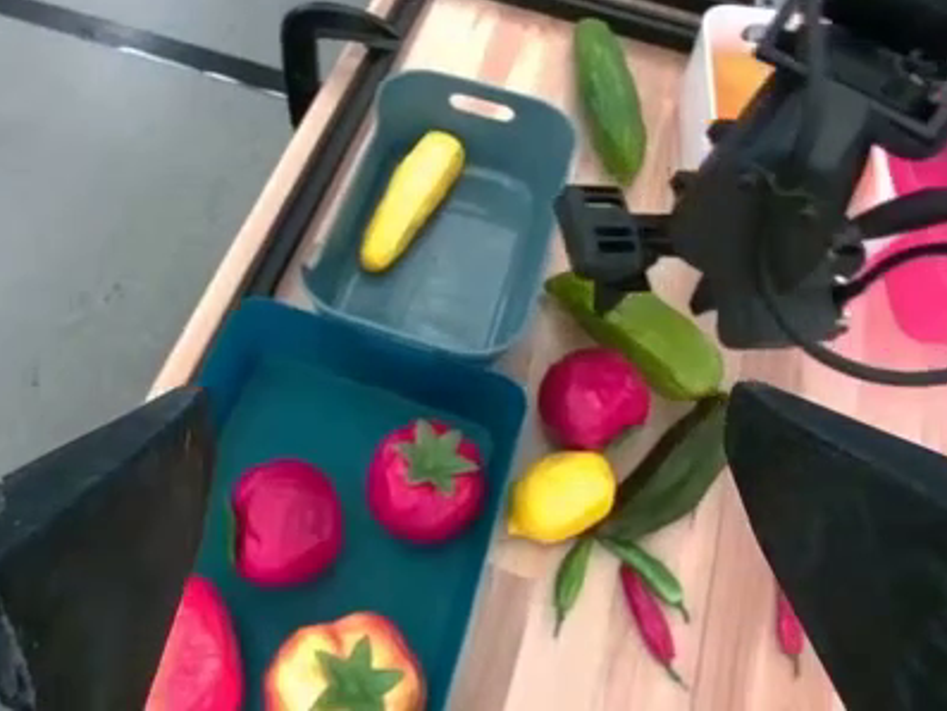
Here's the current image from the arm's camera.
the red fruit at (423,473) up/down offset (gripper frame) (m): 0.18 down
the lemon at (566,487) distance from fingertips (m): 0.36
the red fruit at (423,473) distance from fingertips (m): 0.32
